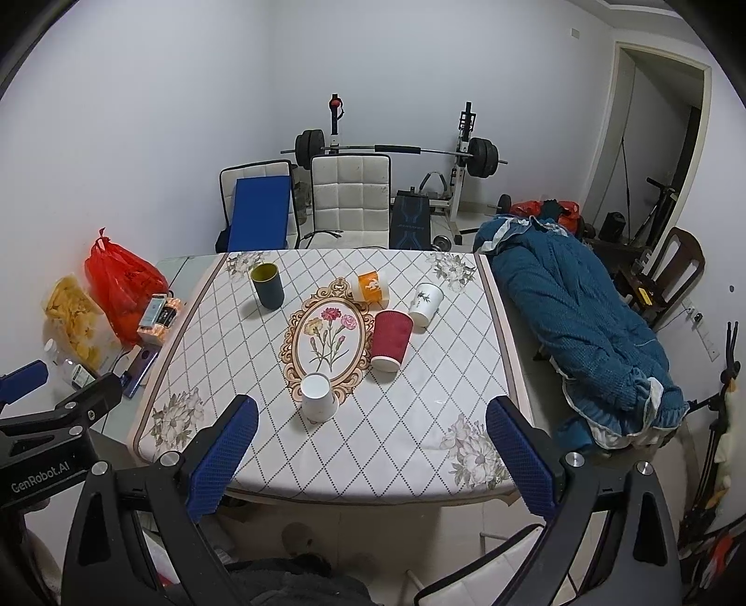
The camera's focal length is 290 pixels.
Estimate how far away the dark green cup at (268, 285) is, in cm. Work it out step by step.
Physical size ≈ 12.4 cm
Endpoints: (261, 264), (276, 309)
Apparent size = sqrt((276 - 261)^2 + (309 - 264)^2) = 47 px
Depth = focal length * physical size / apparent size = 290 * 12.4 / 47 = 76.5 cm
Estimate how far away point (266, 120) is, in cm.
166.6
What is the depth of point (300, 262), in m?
0.869
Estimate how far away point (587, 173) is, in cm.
206.8
